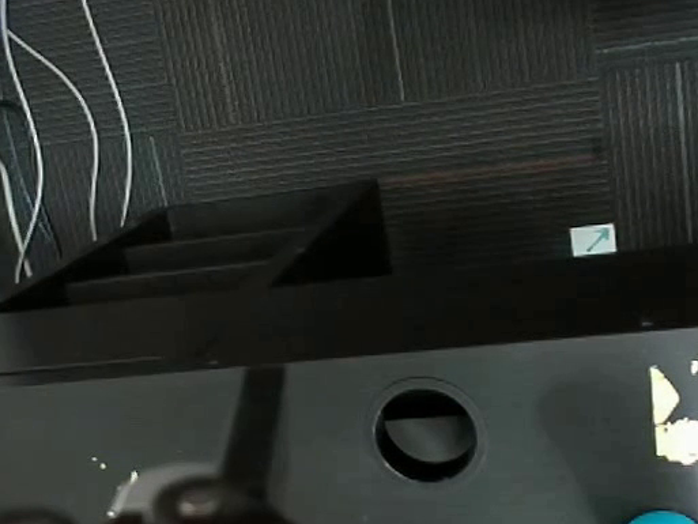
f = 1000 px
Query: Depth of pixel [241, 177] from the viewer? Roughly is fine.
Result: 59 in
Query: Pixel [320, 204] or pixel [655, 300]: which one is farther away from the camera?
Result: pixel [320, 204]
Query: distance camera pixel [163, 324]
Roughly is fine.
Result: 33 in
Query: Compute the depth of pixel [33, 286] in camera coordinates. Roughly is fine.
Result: 43 in
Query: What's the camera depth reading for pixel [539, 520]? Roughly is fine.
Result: 28 in
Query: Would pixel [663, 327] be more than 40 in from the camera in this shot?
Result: no
